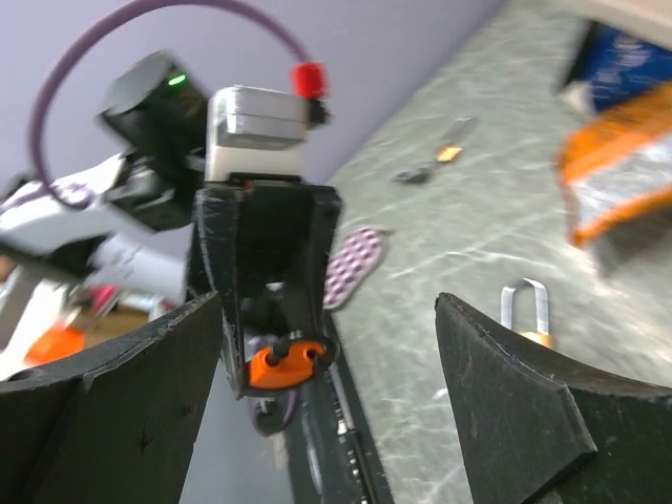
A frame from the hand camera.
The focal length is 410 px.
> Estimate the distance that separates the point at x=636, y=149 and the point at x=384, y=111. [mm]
506
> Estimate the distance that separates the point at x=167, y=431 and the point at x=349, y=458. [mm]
510
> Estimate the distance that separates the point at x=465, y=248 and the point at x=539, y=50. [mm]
333
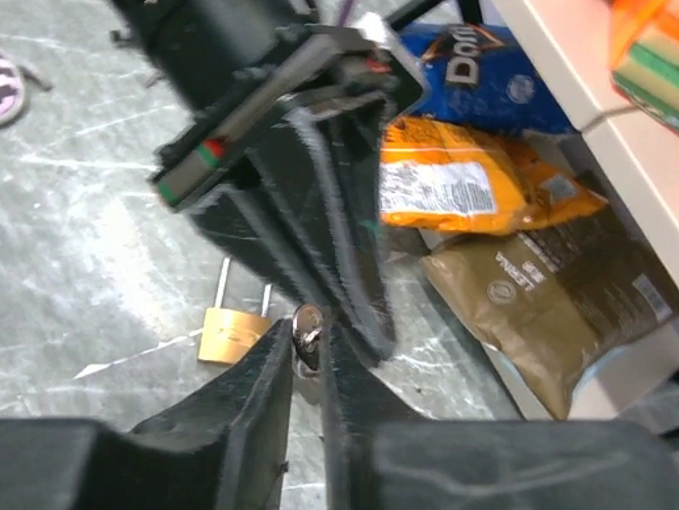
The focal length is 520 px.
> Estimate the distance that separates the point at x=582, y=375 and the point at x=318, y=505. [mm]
272
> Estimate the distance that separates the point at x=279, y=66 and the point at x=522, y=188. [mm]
408
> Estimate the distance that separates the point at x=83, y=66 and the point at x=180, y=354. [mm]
299
